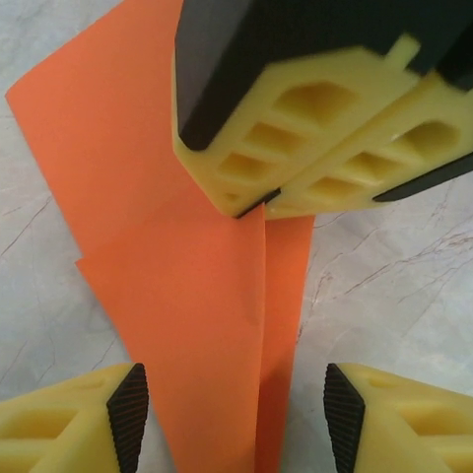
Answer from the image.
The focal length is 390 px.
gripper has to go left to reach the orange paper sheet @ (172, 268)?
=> yes
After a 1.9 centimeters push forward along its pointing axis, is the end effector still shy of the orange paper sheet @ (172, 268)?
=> yes
